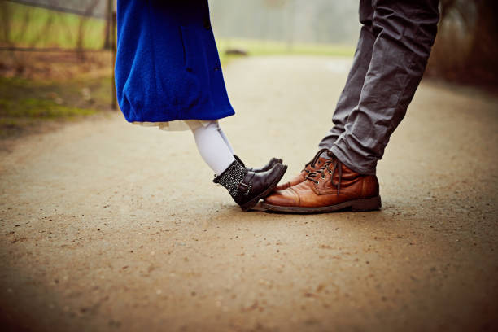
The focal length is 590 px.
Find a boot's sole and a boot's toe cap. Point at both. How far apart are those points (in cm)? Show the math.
Boot's sole: at (330, 208), depth ~ 145.8 cm
Boot's toe cap: at (283, 198), depth ~ 145.7 cm
Difference across the image ~ 12.0 cm
Depth difference = 145.8 - 145.7 = 0.1 cm
Distance = sqrt(difference across the image**2 + depth difference**2) = sqrt(12.0**2 + 0.1**2) = 12.0 cm
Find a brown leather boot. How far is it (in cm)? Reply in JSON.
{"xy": [328, 192], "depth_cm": 145.6}
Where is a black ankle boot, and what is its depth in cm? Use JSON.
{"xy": [249, 183], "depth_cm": 144.0}
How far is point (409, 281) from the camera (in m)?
1.150
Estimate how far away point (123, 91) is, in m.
1.374
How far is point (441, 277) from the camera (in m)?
1.166
